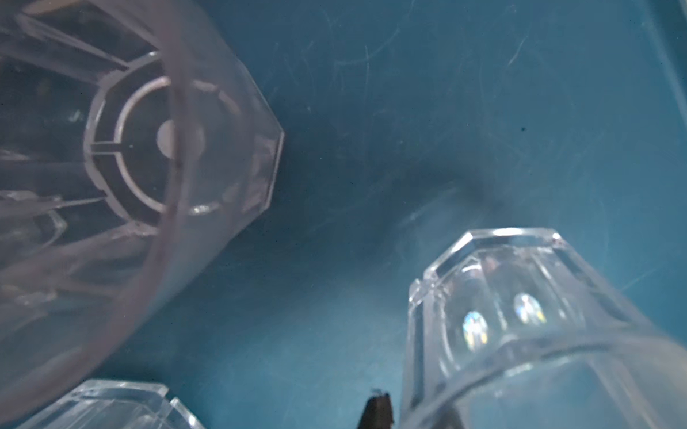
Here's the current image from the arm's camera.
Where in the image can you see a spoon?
not found
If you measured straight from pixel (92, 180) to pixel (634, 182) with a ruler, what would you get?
20.4 centimetres
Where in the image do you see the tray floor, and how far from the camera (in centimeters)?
(445, 35), 13.7 centimetres
